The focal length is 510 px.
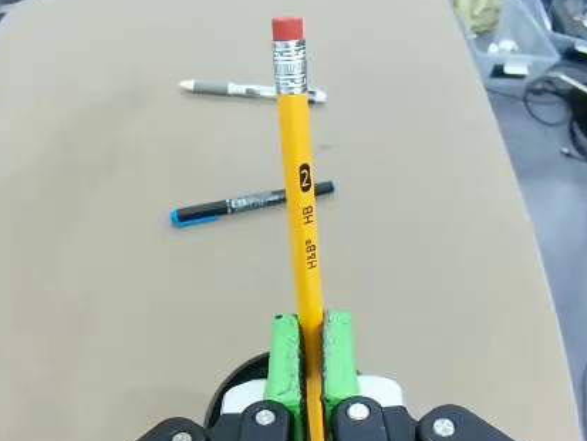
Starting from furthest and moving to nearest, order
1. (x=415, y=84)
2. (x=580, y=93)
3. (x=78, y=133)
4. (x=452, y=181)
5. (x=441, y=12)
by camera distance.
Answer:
(x=580, y=93)
(x=441, y=12)
(x=415, y=84)
(x=78, y=133)
(x=452, y=181)

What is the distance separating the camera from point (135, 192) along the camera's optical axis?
41.6 cm

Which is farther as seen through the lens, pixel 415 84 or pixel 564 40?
pixel 564 40

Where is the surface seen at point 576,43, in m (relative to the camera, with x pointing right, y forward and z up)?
(1.178, 1.845, 0.749)

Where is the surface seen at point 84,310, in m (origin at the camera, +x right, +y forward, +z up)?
(-0.154, 0.354, -0.066)

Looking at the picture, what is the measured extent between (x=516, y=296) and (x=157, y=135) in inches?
13.18

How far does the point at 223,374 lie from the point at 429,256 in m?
0.18

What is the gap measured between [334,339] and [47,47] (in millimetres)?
568

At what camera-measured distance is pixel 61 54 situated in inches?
21.04

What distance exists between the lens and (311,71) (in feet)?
1.66

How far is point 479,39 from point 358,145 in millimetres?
1878

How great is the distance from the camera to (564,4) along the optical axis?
79.61 inches

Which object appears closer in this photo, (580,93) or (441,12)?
(441,12)

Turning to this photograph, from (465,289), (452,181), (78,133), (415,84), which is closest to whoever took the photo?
(465,289)

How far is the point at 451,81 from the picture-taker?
1.641 feet

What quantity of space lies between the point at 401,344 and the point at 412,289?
1.76 inches

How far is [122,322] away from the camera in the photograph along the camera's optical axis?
35.0 cm

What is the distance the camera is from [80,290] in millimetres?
364

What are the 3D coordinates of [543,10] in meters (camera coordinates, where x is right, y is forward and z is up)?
(1.098, 1.962, 0.935)

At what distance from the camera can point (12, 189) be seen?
420 millimetres

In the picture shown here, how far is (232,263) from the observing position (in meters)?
0.38

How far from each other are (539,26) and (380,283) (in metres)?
2.02

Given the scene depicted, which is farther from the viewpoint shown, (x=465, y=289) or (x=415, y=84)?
(x=415, y=84)
